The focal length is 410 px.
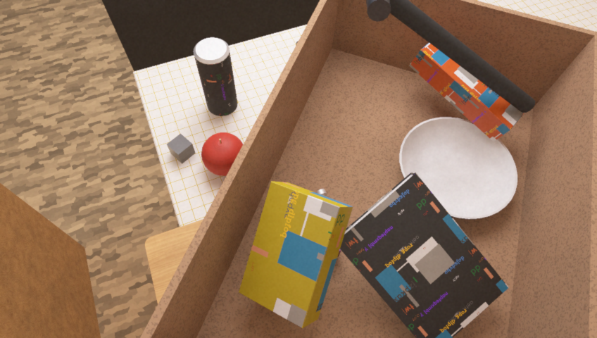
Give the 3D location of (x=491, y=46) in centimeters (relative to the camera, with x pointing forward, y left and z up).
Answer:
(66.3, -31.3, 19.9)

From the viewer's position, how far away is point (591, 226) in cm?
44.2

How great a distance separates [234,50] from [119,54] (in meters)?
1.048

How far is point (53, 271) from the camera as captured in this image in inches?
38.14

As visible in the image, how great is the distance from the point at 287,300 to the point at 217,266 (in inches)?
3.99

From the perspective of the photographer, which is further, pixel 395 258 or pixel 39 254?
pixel 39 254

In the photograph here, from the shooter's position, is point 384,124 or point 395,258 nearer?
point 395,258

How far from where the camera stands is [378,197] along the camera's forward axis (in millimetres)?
637

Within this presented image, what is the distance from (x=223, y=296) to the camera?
0.556 metres

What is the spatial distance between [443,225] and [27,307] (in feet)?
2.605

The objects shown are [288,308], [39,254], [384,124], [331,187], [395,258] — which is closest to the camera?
[288,308]

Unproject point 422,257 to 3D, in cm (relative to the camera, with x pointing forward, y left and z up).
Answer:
(50.8, -15.4, -11.0)

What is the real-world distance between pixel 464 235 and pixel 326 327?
21.5 centimetres

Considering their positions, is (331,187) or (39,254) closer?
(331,187)

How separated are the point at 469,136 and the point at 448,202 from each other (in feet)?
0.410

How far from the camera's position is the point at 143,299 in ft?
3.830

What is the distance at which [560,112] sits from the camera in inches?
24.31

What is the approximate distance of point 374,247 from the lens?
1.646ft

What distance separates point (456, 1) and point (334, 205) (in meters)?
0.394

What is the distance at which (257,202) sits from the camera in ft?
2.002

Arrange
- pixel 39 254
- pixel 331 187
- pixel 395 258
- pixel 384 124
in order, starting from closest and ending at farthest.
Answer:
pixel 395 258 → pixel 331 187 → pixel 384 124 → pixel 39 254

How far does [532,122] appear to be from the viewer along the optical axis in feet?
2.344

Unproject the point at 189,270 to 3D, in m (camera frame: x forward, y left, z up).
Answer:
(0.415, 0.110, -0.102)
